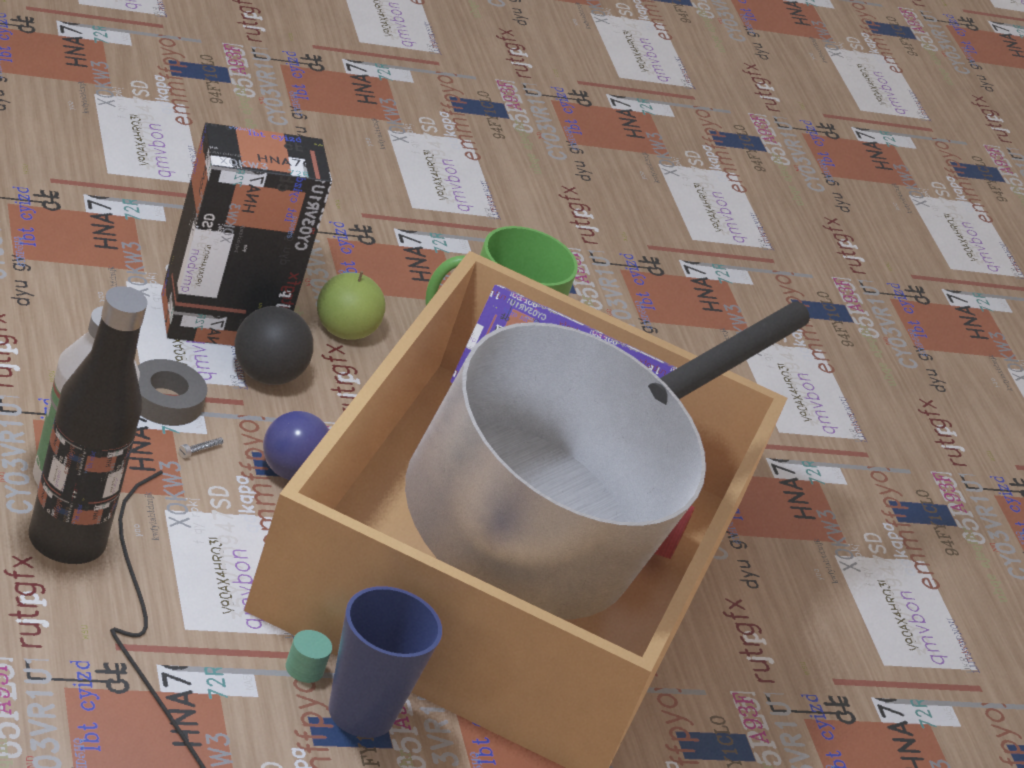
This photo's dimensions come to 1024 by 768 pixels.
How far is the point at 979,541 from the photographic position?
2266 mm

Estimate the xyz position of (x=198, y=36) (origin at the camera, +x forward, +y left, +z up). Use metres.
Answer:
(2.558, 0.317, 0.351)

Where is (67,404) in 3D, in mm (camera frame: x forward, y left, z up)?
(1830, 321, -15)

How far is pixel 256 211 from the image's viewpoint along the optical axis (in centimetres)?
208.7

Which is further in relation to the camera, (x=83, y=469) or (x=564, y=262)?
(x=564, y=262)

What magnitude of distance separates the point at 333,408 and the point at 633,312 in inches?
14.72

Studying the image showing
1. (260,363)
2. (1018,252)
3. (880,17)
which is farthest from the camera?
(880,17)

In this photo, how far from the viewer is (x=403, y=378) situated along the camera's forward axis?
2.078 metres

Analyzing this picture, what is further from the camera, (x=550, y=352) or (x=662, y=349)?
(x=662, y=349)

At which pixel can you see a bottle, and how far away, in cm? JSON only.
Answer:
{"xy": [92, 439], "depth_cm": 183.3}

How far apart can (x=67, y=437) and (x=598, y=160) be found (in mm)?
900

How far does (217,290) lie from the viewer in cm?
213.2

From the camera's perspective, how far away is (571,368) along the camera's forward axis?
6.463ft

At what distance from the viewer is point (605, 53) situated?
2.778 m

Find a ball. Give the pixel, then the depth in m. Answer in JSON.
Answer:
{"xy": [292, 441], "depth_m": 2.020}

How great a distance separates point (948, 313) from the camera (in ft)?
8.390

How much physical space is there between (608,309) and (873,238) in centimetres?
38.5

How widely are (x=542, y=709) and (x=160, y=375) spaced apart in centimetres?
45.7

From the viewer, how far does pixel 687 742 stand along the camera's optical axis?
1949 millimetres
